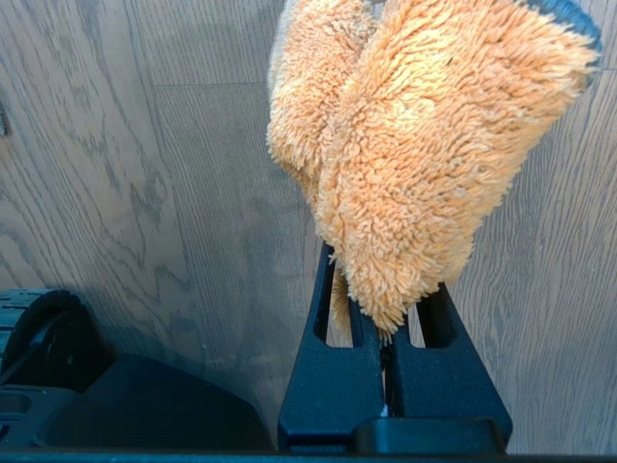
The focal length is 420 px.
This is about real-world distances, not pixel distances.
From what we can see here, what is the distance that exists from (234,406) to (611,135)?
529mm

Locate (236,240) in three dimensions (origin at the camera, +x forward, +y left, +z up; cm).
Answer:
(45.9, 8.0, -0.9)

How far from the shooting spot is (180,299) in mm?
498

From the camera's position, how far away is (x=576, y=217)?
42.1 cm

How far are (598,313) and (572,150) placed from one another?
0.697ft

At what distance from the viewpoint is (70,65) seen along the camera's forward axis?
1.293 ft

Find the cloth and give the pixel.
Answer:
(413, 148)

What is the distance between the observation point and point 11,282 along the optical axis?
0.503m

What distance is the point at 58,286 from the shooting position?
501 millimetres

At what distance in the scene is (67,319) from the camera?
1.558 feet

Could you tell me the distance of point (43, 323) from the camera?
44.4cm

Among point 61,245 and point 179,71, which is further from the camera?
point 61,245

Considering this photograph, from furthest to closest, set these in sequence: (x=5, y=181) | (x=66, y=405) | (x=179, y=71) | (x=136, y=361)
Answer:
(x=136, y=361), (x=5, y=181), (x=179, y=71), (x=66, y=405)

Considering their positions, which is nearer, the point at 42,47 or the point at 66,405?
the point at 66,405

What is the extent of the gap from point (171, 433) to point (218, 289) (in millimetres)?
157

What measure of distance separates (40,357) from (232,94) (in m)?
0.325

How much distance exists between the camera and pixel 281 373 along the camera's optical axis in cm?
53.8

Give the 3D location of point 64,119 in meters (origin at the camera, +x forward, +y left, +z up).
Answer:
(0.416, 0.238, 0.110)
